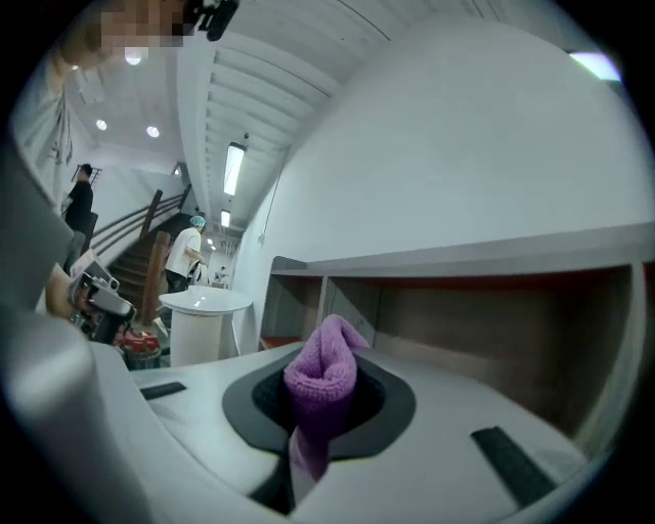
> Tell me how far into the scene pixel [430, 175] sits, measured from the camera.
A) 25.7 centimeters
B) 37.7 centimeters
A
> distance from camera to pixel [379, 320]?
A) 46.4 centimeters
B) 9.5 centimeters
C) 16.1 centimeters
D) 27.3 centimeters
D
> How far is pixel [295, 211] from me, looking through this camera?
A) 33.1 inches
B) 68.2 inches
A
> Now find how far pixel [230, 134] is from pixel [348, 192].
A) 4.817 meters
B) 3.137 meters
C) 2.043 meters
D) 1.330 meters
C
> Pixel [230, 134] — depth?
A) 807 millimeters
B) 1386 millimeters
B
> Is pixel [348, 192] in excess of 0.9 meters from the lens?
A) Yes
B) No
B
